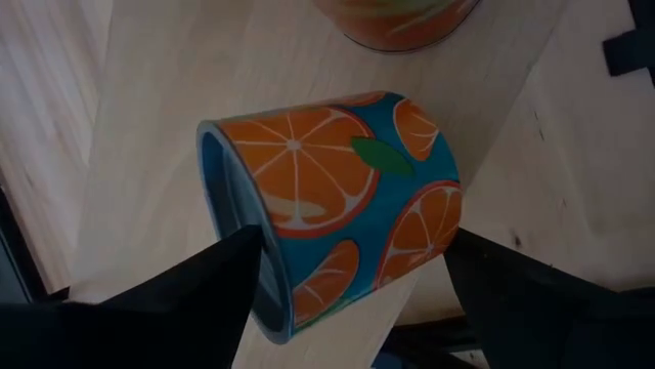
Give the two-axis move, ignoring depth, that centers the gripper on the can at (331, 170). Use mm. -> left: 10, then up: 30
